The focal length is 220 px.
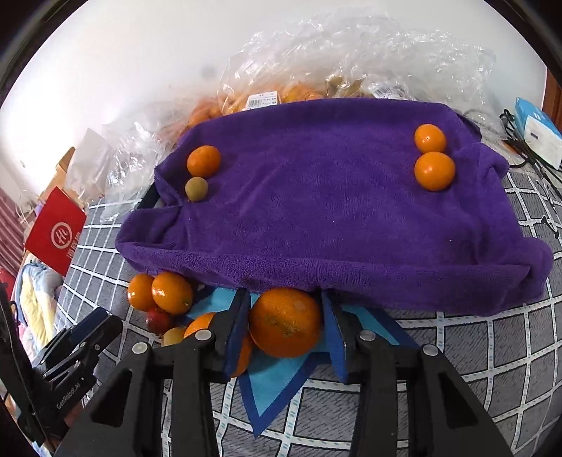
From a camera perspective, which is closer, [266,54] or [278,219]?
[278,219]

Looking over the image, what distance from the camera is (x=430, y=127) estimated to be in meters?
0.149

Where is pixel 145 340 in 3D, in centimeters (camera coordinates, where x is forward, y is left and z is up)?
(14.1, 11.9, -8.6)

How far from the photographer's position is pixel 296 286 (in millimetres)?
113

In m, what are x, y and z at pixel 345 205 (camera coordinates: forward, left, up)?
(0.159, -0.045, 0.026)

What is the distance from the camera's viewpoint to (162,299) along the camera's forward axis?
0.438 ft

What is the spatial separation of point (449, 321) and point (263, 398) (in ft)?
0.402

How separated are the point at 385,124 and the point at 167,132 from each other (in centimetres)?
30.8

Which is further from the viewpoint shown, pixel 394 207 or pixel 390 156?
pixel 390 156

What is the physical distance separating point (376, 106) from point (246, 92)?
20.6 centimetres

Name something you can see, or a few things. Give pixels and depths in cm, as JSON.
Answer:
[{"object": "purple towel", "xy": [334, 210], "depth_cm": 15.9}]

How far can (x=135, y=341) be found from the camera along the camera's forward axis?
14.2 cm

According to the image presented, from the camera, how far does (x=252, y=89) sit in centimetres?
27.9

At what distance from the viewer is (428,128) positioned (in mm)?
150

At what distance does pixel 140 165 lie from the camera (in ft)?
0.889

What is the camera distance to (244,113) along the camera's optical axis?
23.7 centimetres

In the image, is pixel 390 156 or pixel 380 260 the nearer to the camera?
pixel 380 260

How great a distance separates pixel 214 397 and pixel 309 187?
175mm
